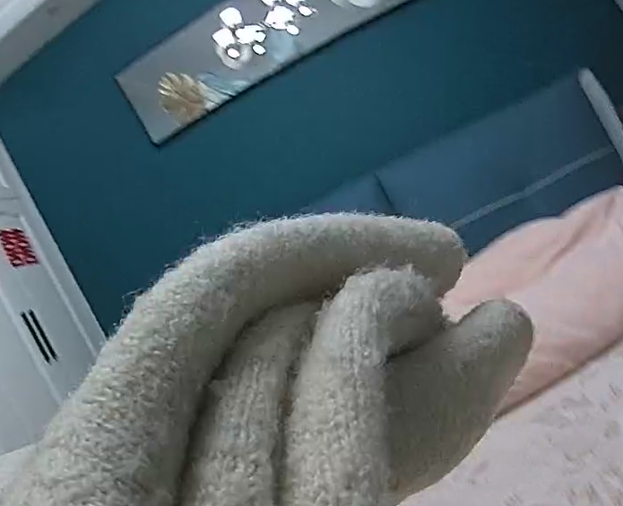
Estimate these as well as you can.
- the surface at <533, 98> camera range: 194.9 centimetres
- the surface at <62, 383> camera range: 198.9 centimetres
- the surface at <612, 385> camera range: 100.4 centimetres
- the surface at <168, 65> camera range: 225.1 centimetres
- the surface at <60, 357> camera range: 205.9 centimetres
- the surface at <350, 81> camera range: 212.9 centimetres
